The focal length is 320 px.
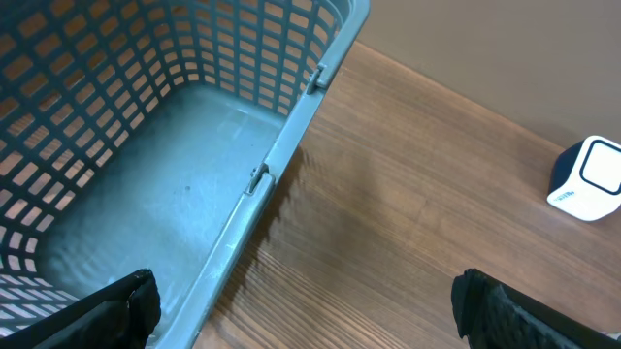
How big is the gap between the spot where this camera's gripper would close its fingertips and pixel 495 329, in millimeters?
51

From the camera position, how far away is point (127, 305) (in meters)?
0.080

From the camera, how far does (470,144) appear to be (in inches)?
24.08

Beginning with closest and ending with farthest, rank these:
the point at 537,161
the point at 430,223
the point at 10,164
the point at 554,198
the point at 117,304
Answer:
1. the point at 117,304
2. the point at 10,164
3. the point at 430,223
4. the point at 554,198
5. the point at 537,161

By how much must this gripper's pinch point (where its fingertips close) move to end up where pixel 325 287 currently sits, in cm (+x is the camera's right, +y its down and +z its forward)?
(2.1, 12.7, 35.3)

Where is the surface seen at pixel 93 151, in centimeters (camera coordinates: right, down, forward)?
(-31.5, -3.4, 45.1)

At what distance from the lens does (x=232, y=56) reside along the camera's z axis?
1.562 ft

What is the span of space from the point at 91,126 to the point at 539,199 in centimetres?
73.7

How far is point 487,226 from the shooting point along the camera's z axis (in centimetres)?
53.2

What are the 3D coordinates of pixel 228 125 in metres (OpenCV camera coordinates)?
(-0.142, -0.085, 0.537)

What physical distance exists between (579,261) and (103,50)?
78.2 centimetres

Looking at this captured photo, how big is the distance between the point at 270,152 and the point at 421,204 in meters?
0.394

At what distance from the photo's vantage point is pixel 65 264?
407 mm

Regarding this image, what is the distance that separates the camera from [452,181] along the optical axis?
1.858ft

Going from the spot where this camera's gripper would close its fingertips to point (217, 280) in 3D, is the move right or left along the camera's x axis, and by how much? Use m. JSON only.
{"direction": "left", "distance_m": 0.049}

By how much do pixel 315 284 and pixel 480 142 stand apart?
1.410 ft

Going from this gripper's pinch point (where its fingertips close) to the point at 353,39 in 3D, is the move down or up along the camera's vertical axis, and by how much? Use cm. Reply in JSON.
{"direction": "up", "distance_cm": 14.9}

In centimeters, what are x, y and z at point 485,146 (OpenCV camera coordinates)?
(34.3, -5.6, 61.6)

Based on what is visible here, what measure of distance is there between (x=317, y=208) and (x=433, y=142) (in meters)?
0.269

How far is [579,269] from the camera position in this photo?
0.519 meters

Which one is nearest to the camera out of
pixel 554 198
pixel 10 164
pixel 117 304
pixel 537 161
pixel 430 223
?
pixel 117 304

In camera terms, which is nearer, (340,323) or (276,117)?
(340,323)

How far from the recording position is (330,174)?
1.762ft

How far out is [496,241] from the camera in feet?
1.708

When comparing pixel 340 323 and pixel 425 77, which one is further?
pixel 425 77

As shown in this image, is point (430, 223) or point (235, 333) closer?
point (235, 333)

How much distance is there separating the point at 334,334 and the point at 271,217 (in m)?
0.188
